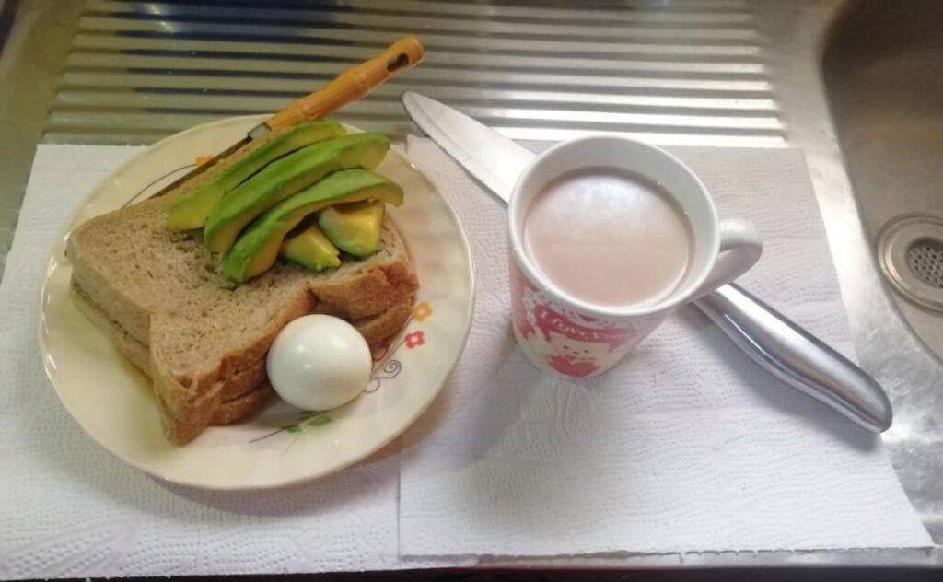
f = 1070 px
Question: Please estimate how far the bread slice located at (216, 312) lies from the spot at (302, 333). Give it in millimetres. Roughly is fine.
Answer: 44

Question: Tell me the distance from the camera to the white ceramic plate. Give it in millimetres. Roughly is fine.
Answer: 448

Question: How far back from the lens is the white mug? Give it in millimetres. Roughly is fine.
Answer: 415

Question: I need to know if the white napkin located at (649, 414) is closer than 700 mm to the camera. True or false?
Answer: true

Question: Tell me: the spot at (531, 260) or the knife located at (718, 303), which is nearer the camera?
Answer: spot at (531, 260)

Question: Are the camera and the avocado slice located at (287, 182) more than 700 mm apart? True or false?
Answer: false

